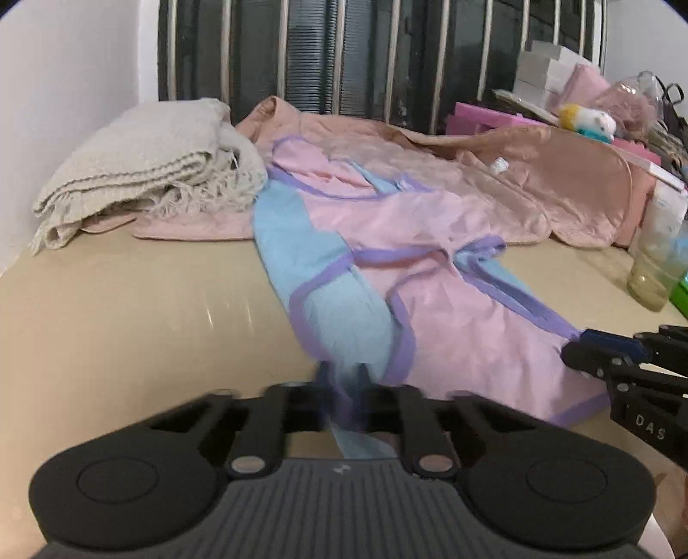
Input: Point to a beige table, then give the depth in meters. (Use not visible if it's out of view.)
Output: (129, 310), 0.214 m
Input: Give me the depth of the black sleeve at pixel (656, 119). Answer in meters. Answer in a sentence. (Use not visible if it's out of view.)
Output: not visible
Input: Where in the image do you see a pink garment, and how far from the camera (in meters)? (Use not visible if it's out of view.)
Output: (452, 267), 0.251 m
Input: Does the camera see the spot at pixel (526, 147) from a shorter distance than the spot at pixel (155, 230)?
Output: nope
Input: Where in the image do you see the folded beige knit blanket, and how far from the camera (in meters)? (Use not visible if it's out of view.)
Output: (142, 159), 0.313 m
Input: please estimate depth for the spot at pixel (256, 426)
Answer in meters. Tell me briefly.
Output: About 0.074 m from the camera.
